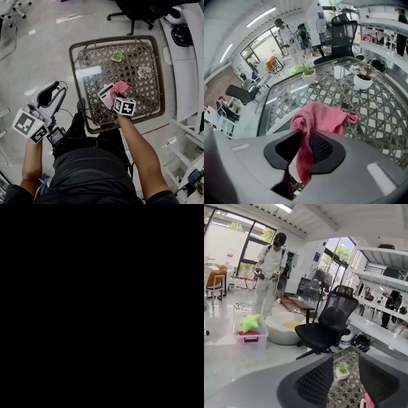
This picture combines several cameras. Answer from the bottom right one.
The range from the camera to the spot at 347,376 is 0.4 m.
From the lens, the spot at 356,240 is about 5.6 m away.
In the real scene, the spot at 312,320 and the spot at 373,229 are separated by 2.8 m, point to point.
